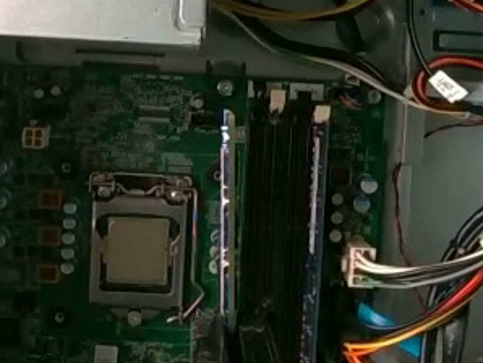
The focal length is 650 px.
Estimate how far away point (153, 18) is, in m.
0.174
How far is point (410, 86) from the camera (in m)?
0.298
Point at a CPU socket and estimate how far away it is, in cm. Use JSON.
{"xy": [140, 209], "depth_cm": 31.3}
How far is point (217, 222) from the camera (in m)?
0.318
